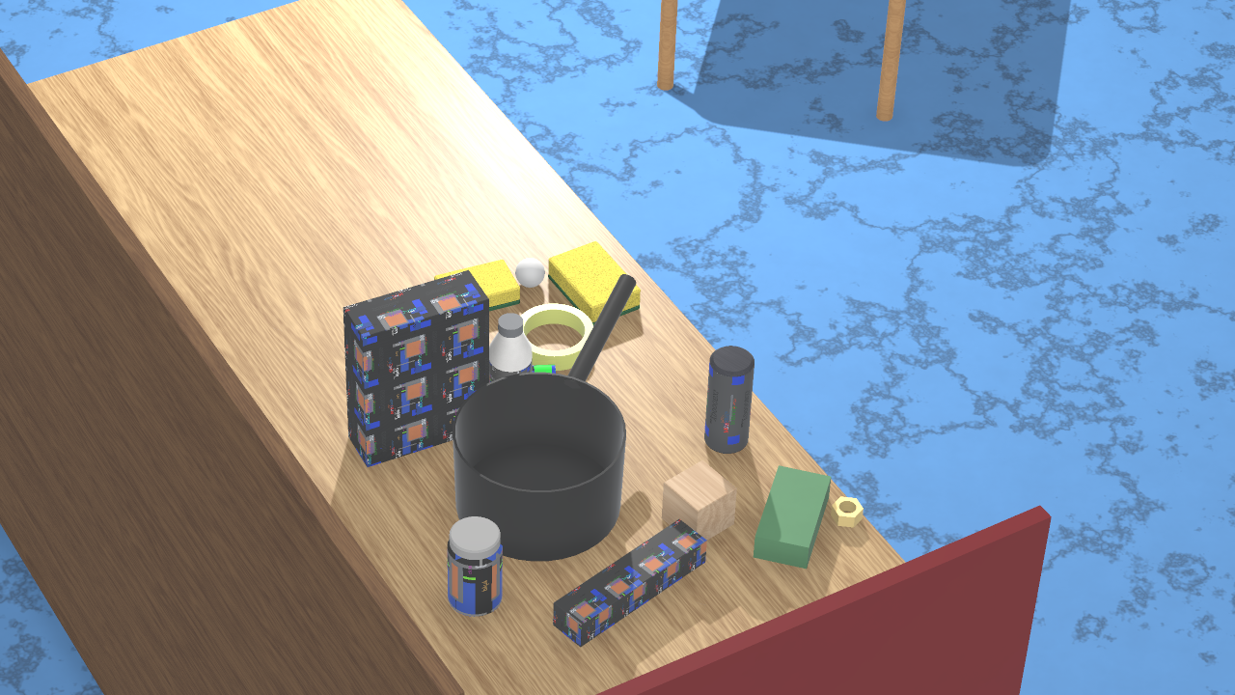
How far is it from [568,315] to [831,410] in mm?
927

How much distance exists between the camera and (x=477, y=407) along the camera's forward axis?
138.68 inches

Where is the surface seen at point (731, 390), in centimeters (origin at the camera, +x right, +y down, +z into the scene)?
(13.4, 5.0, 353.4)

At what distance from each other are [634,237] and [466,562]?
160.5cm

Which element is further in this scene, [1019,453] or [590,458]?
[1019,453]

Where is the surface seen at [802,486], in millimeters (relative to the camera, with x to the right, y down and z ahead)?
(216, 163, 3522)

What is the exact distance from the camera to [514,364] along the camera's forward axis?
3.572 meters

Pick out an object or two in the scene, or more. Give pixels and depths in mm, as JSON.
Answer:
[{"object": "ball", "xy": [530, 272], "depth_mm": 3797}, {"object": "jar", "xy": [475, 567], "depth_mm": 3339}]

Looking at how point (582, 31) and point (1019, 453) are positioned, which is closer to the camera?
point (1019, 453)

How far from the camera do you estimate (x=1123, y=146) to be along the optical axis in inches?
200.55

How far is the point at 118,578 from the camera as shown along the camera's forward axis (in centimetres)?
382.5

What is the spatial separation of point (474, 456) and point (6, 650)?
3.150 feet

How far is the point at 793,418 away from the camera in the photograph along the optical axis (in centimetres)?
457.3

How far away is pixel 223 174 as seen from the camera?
3.972m

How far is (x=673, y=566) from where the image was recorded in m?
3.426

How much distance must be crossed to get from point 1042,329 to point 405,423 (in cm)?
150.5

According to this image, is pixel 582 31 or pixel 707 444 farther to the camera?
pixel 582 31

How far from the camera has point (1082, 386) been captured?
15.243 feet
